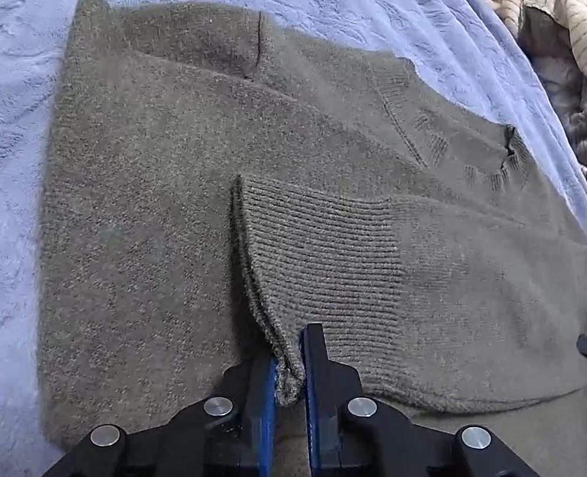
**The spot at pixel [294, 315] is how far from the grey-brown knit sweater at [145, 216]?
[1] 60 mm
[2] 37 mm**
[1]

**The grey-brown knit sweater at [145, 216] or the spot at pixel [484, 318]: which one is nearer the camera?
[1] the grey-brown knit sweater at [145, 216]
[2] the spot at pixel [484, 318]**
[1]

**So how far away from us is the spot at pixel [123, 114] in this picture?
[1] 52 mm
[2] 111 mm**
[2]

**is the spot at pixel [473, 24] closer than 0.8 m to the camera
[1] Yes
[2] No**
[1]

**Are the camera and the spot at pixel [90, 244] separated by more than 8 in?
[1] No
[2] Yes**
[1]

